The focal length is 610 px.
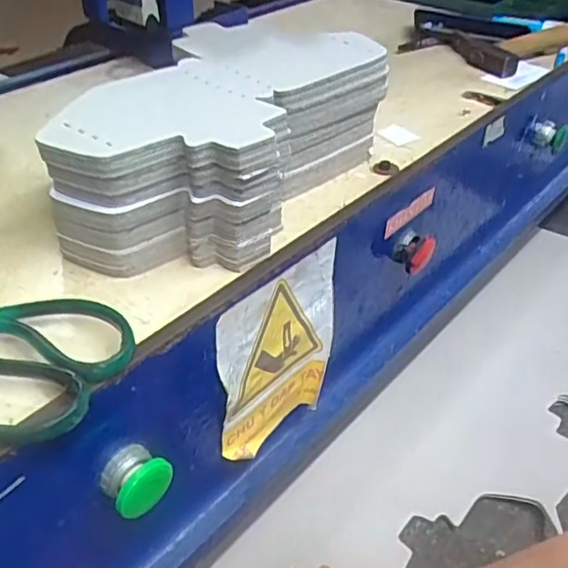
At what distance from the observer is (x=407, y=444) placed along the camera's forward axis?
679mm

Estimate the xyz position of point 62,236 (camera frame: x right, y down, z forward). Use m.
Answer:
(-0.151, -0.032, 0.417)

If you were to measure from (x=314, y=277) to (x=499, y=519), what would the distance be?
13.98 inches

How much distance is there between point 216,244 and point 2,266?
150 millimetres

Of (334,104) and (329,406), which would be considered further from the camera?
(329,406)

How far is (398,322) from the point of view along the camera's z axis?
2.079 feet

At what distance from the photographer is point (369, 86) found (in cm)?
49.3

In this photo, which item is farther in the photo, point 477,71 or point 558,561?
point 477,71

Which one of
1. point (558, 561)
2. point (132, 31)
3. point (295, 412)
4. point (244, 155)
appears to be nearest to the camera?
point (244, 155)

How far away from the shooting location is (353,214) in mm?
466

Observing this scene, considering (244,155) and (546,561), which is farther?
(546,561)

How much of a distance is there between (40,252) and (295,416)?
10.10 inches

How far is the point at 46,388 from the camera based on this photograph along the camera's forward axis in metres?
0.34

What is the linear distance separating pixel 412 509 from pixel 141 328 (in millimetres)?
394

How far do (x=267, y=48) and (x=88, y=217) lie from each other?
0.767 ft

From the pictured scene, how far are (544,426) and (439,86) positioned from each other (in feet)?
1.34

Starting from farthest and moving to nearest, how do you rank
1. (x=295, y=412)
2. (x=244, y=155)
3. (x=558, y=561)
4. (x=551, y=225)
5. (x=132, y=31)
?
(x=551, y=225), (x=132, y=31), (x=295, y=412), (x=558, y=561), (x=244, y=155)

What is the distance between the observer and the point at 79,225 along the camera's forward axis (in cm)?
39.8

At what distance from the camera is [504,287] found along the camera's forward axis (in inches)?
36.67

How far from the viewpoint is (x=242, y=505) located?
50.2 centimetres

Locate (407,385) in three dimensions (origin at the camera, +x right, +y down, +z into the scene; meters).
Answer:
(0.147, 0.121, 0.724)

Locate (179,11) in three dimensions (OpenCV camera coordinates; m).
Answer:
(-0.118, -0.309, 0.690)

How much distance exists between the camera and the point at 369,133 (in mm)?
538
